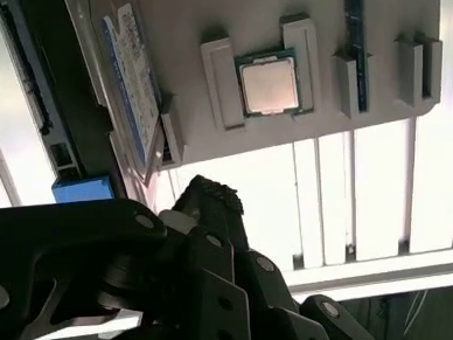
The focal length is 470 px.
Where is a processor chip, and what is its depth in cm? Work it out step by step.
Position in the image: (269, 78)
Edge pixels: (266, 57), (272, 114)
Apparent size = √((272 - 266)² + (114 - 57)²) = 57 px
Actual size ≈ 3.4 cm
Distance from the camera = focal length × actual size / apparent size = 470 × 3.4 / 57 = 28.0 cm
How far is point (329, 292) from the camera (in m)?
0.372
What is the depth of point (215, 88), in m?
0.279
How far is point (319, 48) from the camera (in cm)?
27.4
